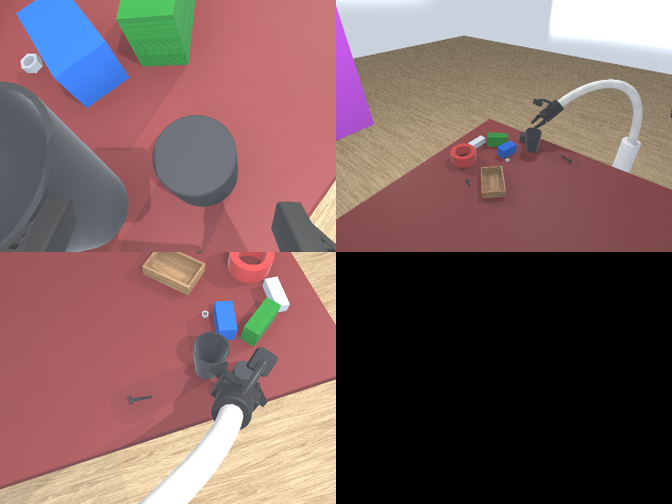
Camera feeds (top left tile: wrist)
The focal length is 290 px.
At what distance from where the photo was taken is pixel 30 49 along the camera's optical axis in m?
0.287

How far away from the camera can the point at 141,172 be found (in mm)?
207

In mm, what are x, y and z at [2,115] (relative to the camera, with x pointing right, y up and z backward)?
(-82, 5, -146)

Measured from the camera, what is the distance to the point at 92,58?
20.7 cm

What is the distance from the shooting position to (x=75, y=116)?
0.792 ft

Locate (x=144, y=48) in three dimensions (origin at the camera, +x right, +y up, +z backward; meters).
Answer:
(-0.017, 0.059, -0.222)

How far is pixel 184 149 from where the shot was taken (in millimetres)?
164

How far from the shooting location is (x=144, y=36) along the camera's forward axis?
0.209m

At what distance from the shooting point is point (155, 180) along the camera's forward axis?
20.3 cm

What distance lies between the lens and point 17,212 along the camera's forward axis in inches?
6.90

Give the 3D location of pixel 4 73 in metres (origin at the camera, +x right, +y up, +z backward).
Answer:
(-0.157, 0.050, -0.282)

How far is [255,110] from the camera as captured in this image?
0.205 m
